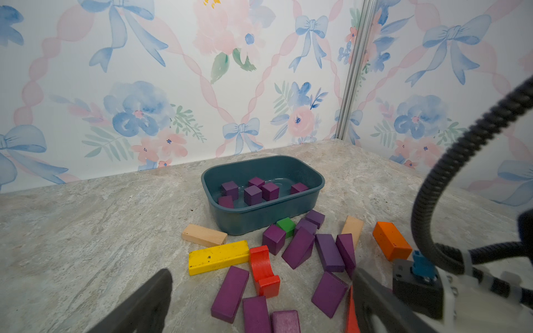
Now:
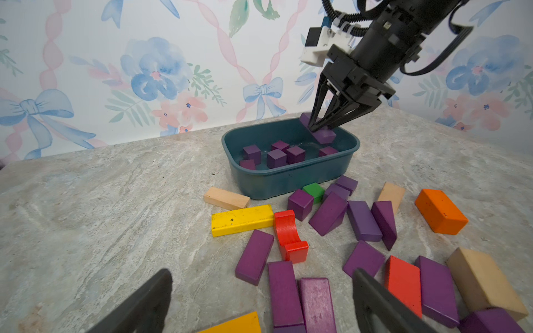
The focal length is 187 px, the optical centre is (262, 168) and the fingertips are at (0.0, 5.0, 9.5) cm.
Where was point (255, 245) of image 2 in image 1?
[231, 282]
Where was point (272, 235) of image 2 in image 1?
[247, 271]
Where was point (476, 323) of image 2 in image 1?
out of view
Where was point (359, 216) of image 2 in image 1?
[326, 248]
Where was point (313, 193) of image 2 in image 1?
[285, 228]
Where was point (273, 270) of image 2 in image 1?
[247, 306]
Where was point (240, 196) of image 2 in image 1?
[218, 232]
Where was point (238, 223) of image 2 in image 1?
[215, 260]
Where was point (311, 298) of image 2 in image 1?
[282, 331]
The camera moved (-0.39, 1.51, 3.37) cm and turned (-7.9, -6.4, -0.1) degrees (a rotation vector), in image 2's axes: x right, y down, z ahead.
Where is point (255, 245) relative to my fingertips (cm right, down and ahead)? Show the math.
Match in image 1: (231, 282)
Lens distortion: small
With the camera's turn undone = (231, 282) rotated by (7.9, 6.4, 0.1) degrees = (253, 248)
Parallax in y = 248 - 245 = 3 px, too small to triangulate
Depth by eye ≈ 23.5 cm
Right of the camera ≈ -0.9 cm
Down from the camera ≈ 9.1 cm
From the fingertips = (right, down, depth) - fingertips = (-0.9, 9.1, 23.5) - (0.0, 5.0, 9.5) = (-0.9, 4.1, 14.0) cm
Between the fingers? no
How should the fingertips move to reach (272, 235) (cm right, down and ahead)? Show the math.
Match in image 1: (247, 271)
Lens distortion: small
With the camera's turn undone = (247, 271) rotated by (7.9, 6.4, 0.1) degrees = (268, 239)
Parallax in x = 268 - 272 = -4 px, too small to triangulate
Depth by eye ≈ 24.7 cm
Right of the camera ≈ 1.2 cm
Down from the camera ≈ 8.3 cm
From the fingertips = (right, down, depth) - fingertips = (1.2, 8.3, 24.7) - (0.0, 5.0, 9.5) = (1.2, 3.3, 15.2) cm
Between the fingers? no
